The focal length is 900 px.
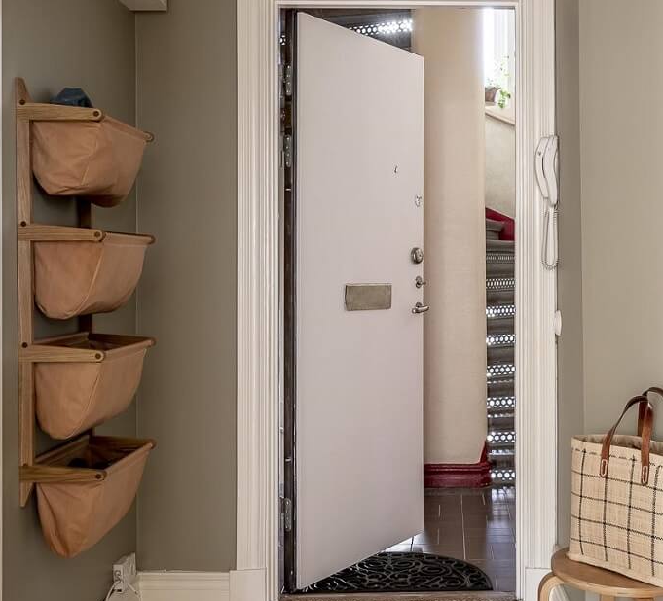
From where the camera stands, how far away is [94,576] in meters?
2.72

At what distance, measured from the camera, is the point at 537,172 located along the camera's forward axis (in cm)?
283

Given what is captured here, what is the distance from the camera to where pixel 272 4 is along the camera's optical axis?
9.80ft

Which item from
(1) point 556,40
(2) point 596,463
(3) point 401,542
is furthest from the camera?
(3) point 401,542

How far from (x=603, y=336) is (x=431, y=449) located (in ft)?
7.64

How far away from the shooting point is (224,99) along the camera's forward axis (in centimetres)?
299

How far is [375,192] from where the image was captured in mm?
3504

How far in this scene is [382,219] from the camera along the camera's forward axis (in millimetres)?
3549

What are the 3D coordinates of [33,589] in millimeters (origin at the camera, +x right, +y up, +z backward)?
(-740, -719, -2292)

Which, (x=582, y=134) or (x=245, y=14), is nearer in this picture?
(x=582, y=134)

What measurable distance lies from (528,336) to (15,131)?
171 cm

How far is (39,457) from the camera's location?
2270mm

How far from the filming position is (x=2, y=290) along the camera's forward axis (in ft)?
6.85

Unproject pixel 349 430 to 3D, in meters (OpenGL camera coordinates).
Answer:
(0.07, -0.49, -3.40)

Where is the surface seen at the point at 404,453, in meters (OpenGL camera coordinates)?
(0.30, -0.62, -3.68)

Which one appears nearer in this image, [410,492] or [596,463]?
[596,463]

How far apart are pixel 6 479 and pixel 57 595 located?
479mm

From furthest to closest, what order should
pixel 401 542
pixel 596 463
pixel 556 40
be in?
pixel 401 542, pixel 556 40, pixel 596 463

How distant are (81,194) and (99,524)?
2.70ft

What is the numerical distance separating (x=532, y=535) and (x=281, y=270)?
4.01 ft

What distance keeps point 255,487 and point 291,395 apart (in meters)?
0.35

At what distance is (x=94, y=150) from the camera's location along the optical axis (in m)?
2.14

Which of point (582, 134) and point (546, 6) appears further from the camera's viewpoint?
point (546, 6)
